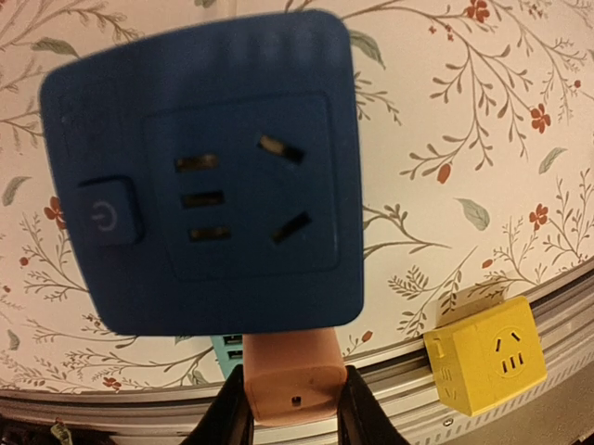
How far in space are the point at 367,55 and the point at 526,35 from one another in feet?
0.340

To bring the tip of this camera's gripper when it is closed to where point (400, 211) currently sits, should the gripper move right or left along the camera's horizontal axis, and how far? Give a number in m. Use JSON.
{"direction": "right", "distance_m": 0.053}

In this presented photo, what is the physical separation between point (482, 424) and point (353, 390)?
29.0cm

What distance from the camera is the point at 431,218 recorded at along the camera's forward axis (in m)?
0.156

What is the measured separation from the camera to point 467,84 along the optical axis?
134mm

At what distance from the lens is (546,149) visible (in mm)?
149

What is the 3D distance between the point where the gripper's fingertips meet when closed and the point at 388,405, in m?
0.162

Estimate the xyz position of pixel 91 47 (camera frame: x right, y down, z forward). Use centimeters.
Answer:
(-9.6, -8.1, 11.4)

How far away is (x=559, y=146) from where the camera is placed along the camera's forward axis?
0.488ft

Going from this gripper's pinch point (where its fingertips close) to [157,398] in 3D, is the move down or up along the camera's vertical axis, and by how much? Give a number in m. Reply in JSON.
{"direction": "down", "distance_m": 0.079}

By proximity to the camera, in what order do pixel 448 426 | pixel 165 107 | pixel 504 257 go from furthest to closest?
pixel 448 426
pixel 504 257
pixel 165 107

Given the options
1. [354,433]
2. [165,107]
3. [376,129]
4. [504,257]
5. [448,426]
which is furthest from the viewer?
[448,426]

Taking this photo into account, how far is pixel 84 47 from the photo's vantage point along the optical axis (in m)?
0.113

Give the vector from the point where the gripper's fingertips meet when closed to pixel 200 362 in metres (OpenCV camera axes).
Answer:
(-0.058, 0.037, 0.084)

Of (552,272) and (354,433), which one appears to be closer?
(354,433)

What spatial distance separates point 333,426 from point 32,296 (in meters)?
0.236

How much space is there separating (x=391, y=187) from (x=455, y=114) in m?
0.051

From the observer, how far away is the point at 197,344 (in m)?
0.171

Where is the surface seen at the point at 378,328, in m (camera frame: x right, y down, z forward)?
(0.050, 0.067, 0.178)

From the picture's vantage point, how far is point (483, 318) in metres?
0.157

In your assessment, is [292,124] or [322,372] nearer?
[292,124]

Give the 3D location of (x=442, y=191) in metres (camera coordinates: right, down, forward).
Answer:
(0.077, -0.014, 0.152)

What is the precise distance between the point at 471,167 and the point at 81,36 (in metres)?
0.208

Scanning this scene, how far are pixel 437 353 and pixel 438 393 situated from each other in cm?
4.1

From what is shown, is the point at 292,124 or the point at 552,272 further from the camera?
the point at 552,272

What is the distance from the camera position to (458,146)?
0.144 m

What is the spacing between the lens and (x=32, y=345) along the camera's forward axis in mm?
167
